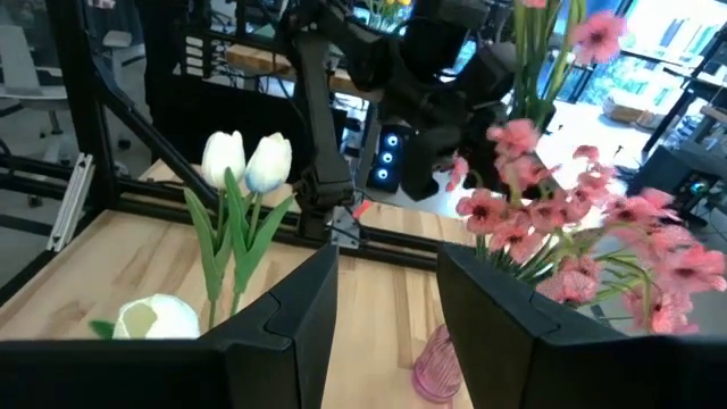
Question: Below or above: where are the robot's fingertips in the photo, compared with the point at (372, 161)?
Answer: The robot's fingertips appear below the point at (372, 161) in the photo.

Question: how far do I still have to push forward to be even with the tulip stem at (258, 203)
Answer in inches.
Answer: Looks like 8 inches.

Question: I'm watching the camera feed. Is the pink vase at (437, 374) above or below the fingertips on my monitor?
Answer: In the shot, the pink vase at (437, 374) is below the fingertips.

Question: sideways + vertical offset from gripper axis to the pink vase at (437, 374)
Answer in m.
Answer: Move the gripper 0.08 metres to the right and 0.31 metres down.

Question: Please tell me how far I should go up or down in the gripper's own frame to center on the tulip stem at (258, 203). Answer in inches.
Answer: Go 2 inches down.

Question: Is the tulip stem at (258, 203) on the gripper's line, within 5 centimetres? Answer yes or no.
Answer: No

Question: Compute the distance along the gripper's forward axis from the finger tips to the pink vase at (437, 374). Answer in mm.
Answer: It's 256 millimetres.

